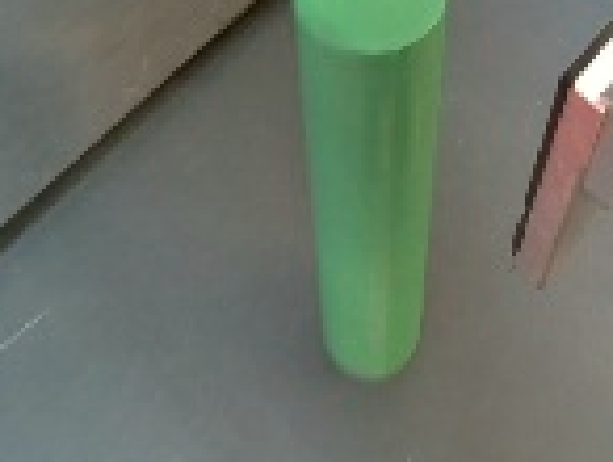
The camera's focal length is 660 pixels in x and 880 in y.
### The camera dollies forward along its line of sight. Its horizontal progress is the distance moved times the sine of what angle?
~37 deg

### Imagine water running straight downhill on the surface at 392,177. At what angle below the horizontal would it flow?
~90 deg

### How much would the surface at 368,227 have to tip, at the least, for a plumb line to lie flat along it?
~1 deg

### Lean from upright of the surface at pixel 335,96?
~2 deg

